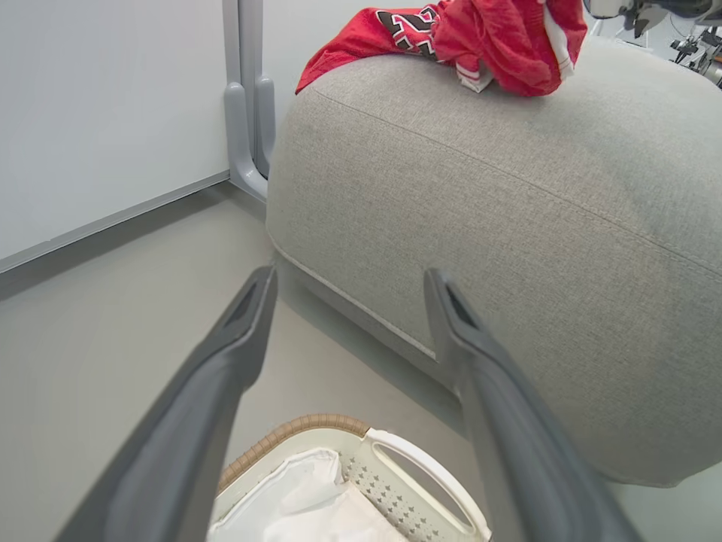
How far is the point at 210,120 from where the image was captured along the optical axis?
0.635 meters

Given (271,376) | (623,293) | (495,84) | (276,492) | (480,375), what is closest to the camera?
(480,375)

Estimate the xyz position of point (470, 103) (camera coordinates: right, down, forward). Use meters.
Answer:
(0.110, -0.167, 0.375)

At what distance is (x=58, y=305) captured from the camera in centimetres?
50.9

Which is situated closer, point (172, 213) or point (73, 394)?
point (73, 394)

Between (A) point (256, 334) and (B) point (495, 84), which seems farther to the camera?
(B) point (495, 84)

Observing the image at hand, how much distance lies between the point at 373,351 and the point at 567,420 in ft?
0.912

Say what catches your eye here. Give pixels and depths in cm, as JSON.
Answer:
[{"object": "white partition panel", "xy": [8, 114], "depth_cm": 39.9}, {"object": "grey sofa", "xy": [535, 226], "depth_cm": 31.6}]

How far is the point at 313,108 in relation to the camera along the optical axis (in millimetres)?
410

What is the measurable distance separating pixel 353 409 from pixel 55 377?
395mm

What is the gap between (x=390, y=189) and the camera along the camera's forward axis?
0.368 metres

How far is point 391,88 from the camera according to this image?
0.392 metres

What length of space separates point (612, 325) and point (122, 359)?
0.564 m

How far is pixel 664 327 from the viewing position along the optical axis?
284 millimetres

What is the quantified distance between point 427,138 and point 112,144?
46.4 centimetres

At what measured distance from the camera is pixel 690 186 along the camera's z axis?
31.0 cm

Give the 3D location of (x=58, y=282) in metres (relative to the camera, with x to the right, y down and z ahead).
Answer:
(-0.476, 0.017, 0.537)

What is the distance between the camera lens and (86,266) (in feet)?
1.875
